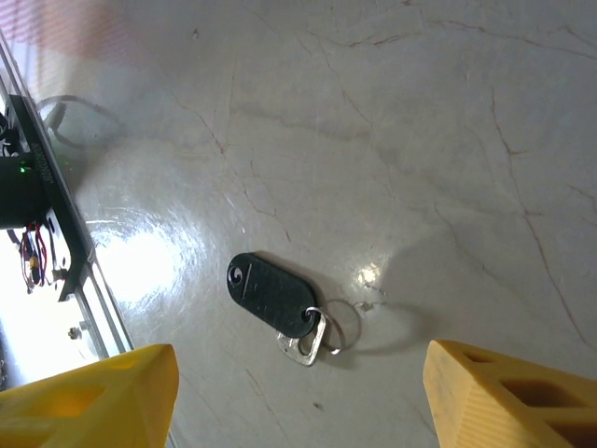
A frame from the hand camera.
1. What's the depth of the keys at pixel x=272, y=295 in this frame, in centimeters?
13.9 centimeters.
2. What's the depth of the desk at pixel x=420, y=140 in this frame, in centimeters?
10.0 centimeters.
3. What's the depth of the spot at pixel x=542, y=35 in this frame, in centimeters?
8.0 centimeters.
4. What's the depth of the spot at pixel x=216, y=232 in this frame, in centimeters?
16.5 centimeters.
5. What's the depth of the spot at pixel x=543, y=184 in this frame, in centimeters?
8.3 centimeters.
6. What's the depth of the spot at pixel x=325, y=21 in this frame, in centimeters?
11.7 centimeters.
